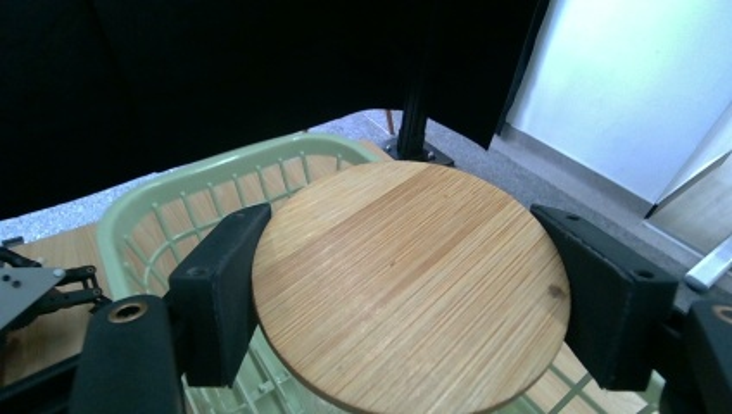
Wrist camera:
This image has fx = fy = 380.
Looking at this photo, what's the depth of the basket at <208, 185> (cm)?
The basket at <208, 185> lies at roughly 33.1 cm from the camera.
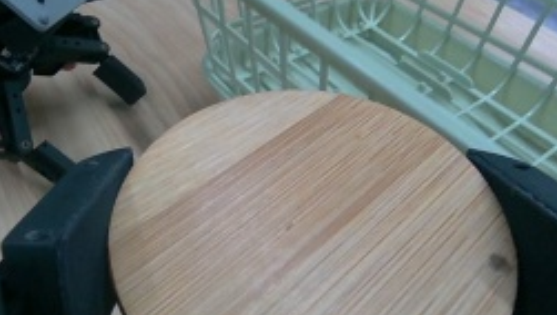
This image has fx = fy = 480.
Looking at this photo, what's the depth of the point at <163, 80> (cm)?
The point at <163, 80> lies at roughly 41.4 cm from the camera.
